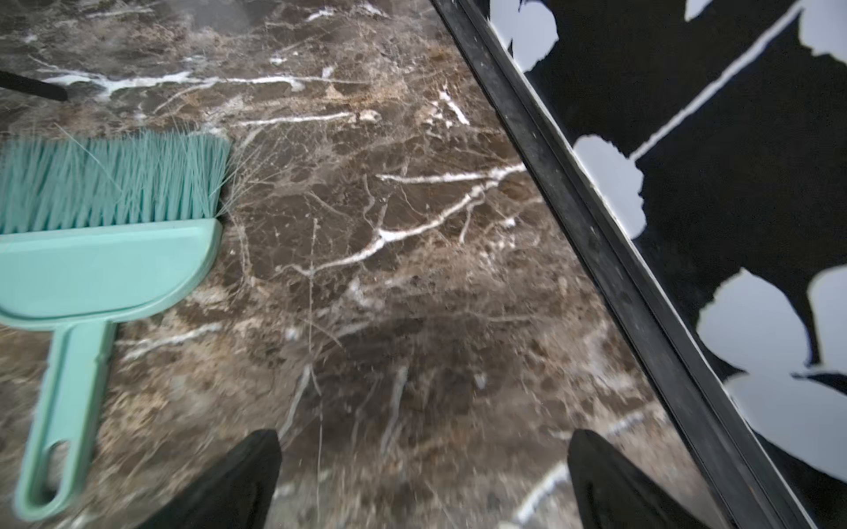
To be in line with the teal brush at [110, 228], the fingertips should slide 18.5 cm left.
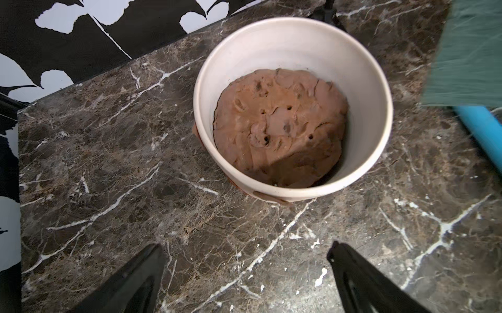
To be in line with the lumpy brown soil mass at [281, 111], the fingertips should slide 4.7 cm right.
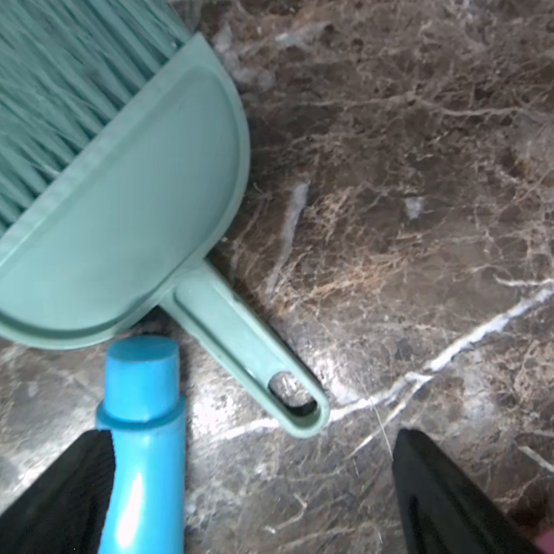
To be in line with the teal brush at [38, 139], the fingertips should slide 7.4 cm left.
